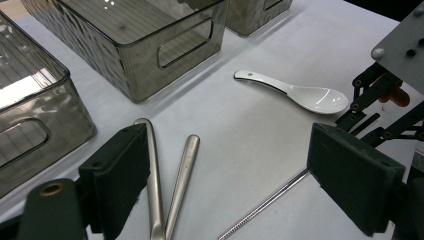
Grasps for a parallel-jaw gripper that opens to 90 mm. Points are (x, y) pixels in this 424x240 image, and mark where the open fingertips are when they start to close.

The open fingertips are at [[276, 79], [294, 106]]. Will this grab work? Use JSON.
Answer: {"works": false, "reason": "finger_hits_object"}

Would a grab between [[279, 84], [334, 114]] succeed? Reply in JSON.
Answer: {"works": false, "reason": "too_narrow"}

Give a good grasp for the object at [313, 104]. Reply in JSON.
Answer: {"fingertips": [[278, 103], [291, 82]]}

